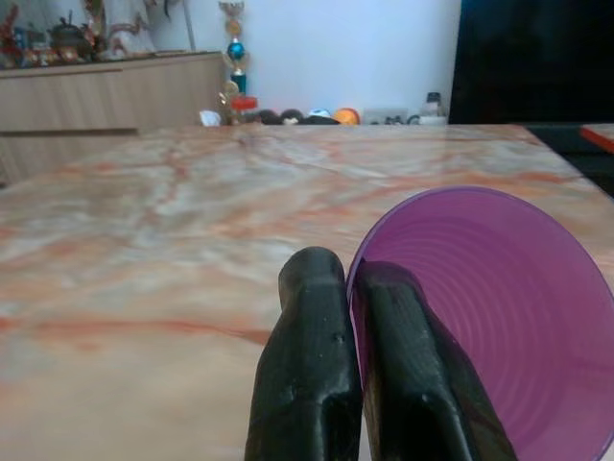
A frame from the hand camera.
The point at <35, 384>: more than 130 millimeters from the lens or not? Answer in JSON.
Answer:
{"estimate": true}
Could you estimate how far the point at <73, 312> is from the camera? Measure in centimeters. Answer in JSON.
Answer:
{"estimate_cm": 30.2}
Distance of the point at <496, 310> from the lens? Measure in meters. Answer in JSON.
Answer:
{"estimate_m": 0.127}
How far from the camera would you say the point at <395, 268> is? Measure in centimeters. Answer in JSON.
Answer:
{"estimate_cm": 8.7}
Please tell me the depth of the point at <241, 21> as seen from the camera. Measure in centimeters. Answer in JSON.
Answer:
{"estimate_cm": 141.5}
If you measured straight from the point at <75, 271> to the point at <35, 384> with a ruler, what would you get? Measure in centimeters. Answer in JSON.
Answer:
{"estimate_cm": 14.1}
